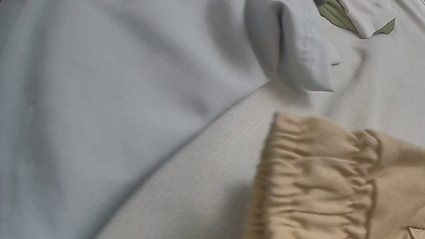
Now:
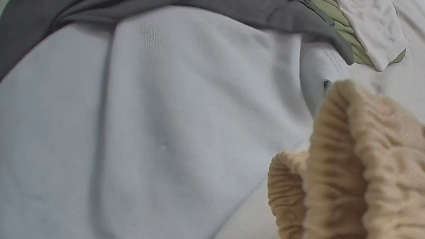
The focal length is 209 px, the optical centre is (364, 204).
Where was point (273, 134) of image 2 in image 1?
[193, 84]
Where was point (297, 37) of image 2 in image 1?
out of view
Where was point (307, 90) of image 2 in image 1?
[254, 25]
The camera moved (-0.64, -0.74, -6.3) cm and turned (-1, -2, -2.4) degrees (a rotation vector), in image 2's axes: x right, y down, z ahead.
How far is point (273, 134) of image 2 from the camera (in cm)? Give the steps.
In image 1: (193, 84)
Lens distortion: too large to triangulate
Depth ~ 12.9 cm
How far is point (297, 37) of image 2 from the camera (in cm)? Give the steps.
In image 1: out of view, so can't triangulate
Depth ~ 12.7 cm
